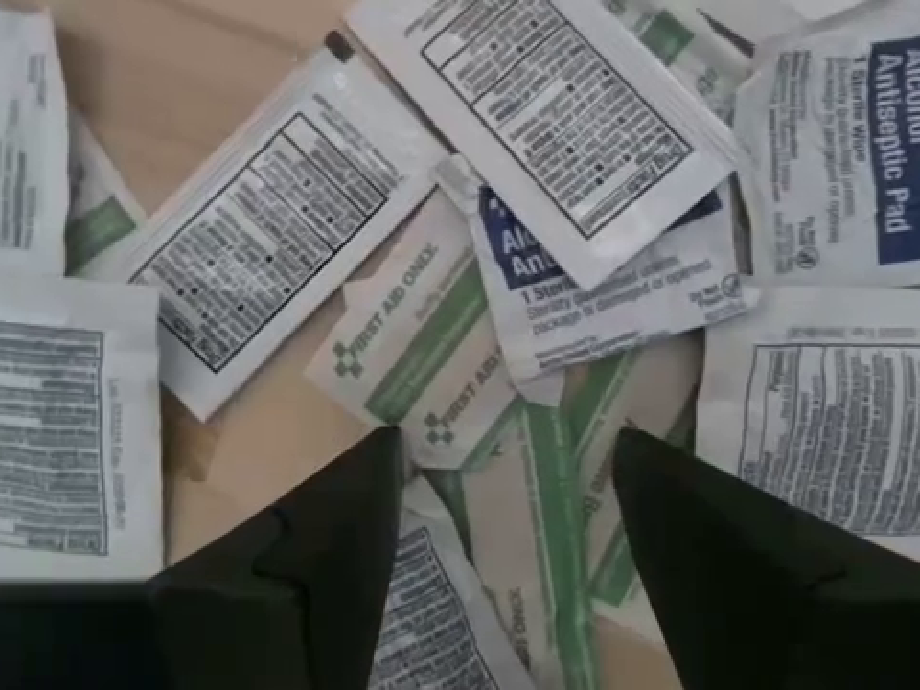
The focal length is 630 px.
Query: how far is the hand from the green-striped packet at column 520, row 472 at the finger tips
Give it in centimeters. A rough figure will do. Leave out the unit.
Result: 2
